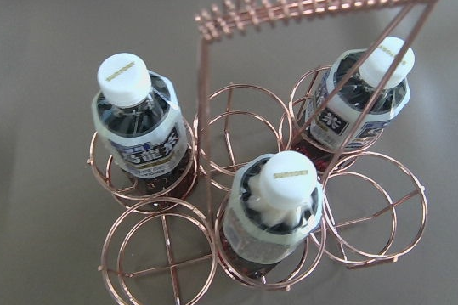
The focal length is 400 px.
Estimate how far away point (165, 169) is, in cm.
32.5
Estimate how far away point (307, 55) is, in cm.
51.0
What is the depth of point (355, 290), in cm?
40.3
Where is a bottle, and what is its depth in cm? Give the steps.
Position in the image: (274, 209)
Opposite edges: (234, 176), (300, 241)
Size in the image = √((300 - 234)² + (241 - 176)²) = 93 px
Physical size ≈ 5.9 cm
Distance = focal length × physical size / size in the image = 400 × 5.9 / 93 = 25.4 cm
